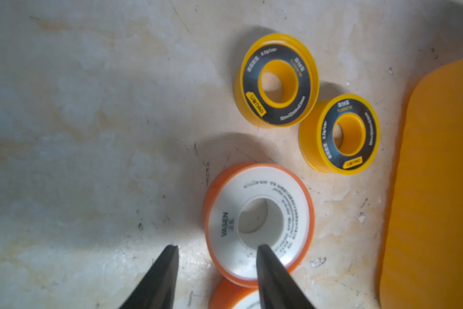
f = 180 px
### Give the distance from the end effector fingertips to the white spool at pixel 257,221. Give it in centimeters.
about 4.8 centimeters

